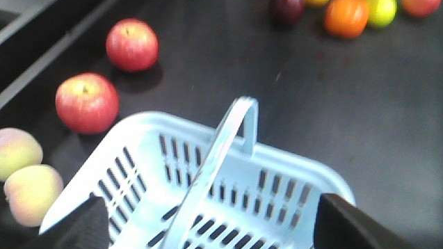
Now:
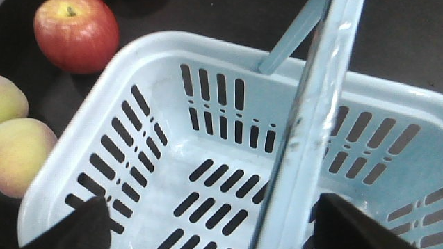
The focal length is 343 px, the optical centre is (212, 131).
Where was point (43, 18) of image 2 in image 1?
[64, 93]
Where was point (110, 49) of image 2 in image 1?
[111, 117]
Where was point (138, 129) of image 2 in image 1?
[125, 178]
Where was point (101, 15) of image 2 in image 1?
[107, 93]
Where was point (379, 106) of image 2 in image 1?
[282, 170]
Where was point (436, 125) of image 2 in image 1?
[316, 185]
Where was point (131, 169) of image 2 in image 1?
[116, 207]
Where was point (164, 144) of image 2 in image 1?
[144, 190]
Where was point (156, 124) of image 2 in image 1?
[139, 175]
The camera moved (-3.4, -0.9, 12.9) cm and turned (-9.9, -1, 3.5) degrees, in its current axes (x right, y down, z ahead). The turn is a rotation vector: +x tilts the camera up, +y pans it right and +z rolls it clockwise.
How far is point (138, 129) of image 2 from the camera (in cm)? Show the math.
Match in image 1: (125, 178)
Lens distortion: small
Corrected for the turn = (125, 178) rotated by (9.9, 1, -3.5) degrees = (133, 123)
Parallax in y = 123 − 129 = -6 px, too small to triangulate
Depth by eye ≈ 31.8 cm
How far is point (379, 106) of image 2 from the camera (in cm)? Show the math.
Match in image 1: (282, 170)
Lens distortion: small
Corrected for the turn = (282, 170) rotated by (9.9, 1, -3.5) degrees = (288, 106)
Parallax in x = 288 − 379 = -91 px
Pixels from centre = 288 − 212 = 76 px
Depth = (focal length × move right − pixels from centre × move ahead) / parallax = (343 × (-3.4) − 76 × 12.9) / (-91) = (-1166.2 − 980.4) / (-91) = -2146.6 / (-91) = 23.6 cm
